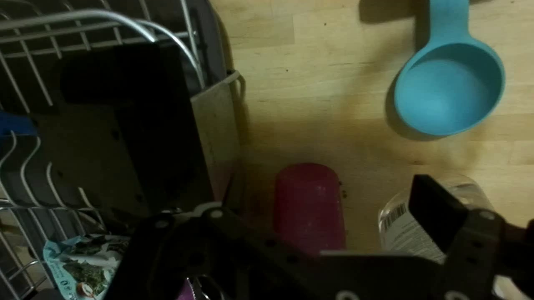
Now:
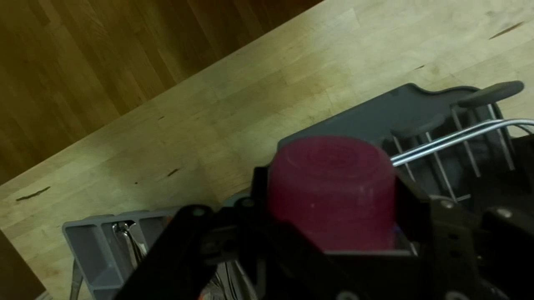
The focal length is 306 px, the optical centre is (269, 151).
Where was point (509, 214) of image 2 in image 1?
on the gripper
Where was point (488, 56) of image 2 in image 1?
out of view
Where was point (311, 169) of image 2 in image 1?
moved
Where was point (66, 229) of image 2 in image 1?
out of view
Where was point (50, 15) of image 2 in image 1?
out of view
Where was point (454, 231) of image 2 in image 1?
on the gripper
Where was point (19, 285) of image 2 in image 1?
out of view
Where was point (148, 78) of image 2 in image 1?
out of view
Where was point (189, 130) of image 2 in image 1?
out of view
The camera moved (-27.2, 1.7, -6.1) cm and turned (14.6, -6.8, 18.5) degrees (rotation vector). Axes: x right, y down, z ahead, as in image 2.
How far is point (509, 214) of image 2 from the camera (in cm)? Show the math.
In image 1: it moves with the camera, so can't triangulate
Depth ≈ 11.3 cm
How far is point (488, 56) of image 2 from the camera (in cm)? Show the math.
In image 1: out of view, so can't triangulate
Depth ≈ 33.2 cm
